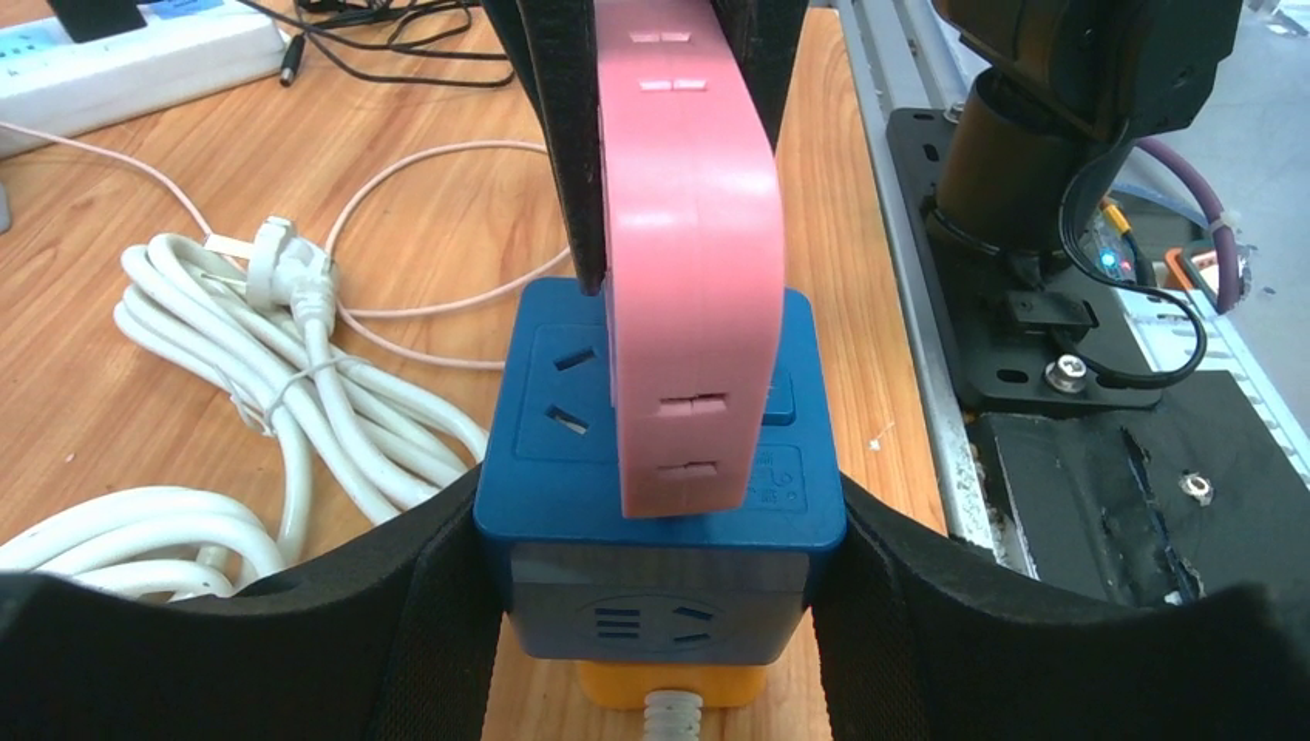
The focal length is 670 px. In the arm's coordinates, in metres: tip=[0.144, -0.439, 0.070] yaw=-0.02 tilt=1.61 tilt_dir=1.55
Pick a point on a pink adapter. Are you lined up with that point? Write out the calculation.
Pink adapter: at (694, 201)
Where the gripper would land if it went straight down: (667, 580)
Error right in the picture ≈ 0.006 m
Error up in the picture ≈ -0.032 m (measured parallel to the ground, though from here the point appears above the landing spot)
Picture right, in the arm's axes = (cos(yaw), sin(yaw)) = (cos(-0.02), sin(-0.02)) = (1.000, -0.020)
Picture up, in the arm's axes = (-sin(yaw), cos(yaw)) = (0.020, 1.000)
Move = error right × picture right + error up × picture up = 0.006 × (1.000, -0.020) + (-0.032) × (0.020, 1.000) = (0.005, -0.032) m
New position = tip + move = (0.144, -0.439) + (0.005, -0.032) = (0.149, -0.471) m
Length of the move = √(0.005² + (-0.032)²) = 0.032 m
Lined up (within 0.02 m)? 0.032 ≥ 0.02, so no
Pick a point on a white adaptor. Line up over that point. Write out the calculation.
White adaptor: at (206, 47)
Where the gripper would land if it went straight down: (667, 580)
Error right in the picture ≈ -0.254 m
Error up in the picture ≈ 0.277 m
Picture right, in the arm's axes = (cos(yaw), sin(yaw)) = (cos(-0.02), sin(-0.02)) = (1.000, -0.020)
Picture up, in the arm's axes = (-sin(yaw), cos(yaw)) = (0.020, 1.000)
Move = error right × picture right + error up × picture up = -0.254 × (1.000, -0.020) + 0.277 × (0.020, 1.000) = (-0.248, 0.282) m
New position = tip + move = (0.144, -0.439) + (-0.248, 0.282) = (-0.104, -0.157) m
Length of the move = √((-0.248)² + 0.282²) = 0.376 m
Lined up to begin with (within 0.02 m)? 0.376 ≥ 0.02, so no
